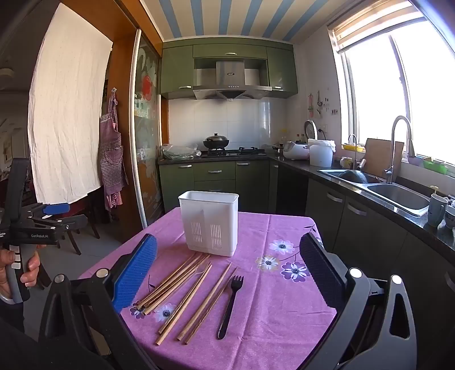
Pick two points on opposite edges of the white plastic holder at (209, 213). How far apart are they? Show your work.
Physical size ≈ 16.4 cm
Opposite edges: (207, 252), (208, 191)
Apparent size = √((208 - 207)² + (252 - 191)²) = 61 px
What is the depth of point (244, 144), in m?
2.43
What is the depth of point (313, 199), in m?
1.05
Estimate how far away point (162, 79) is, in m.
1.76
